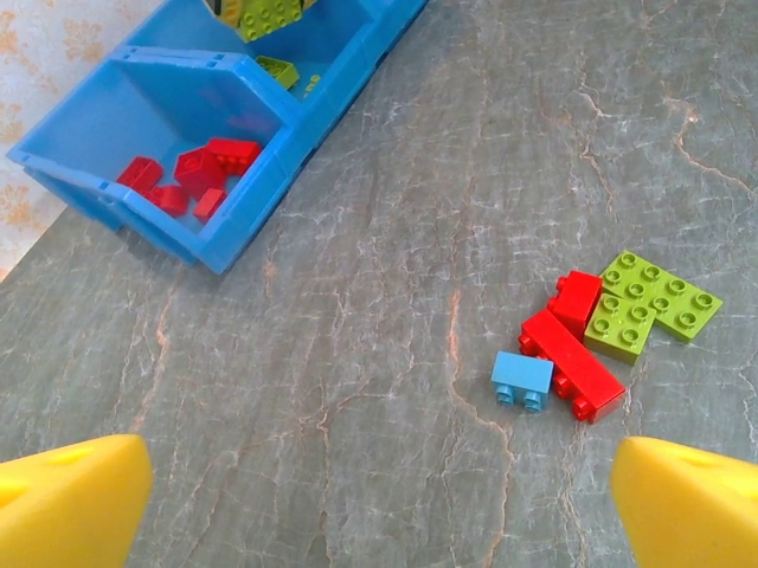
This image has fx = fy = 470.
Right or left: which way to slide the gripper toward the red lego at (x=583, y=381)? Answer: right
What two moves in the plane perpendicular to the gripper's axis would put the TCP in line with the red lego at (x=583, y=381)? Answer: 0.112 m to the right / 0.087 m down
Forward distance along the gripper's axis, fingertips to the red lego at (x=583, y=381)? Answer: about 0.139 m
